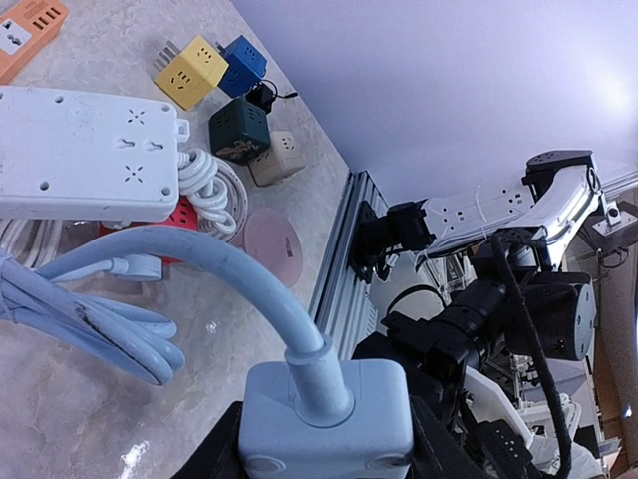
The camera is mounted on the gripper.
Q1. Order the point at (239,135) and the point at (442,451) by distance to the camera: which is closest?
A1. point at (442,451)

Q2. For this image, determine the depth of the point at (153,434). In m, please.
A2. 0.239

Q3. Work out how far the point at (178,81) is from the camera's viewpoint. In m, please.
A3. 0.357

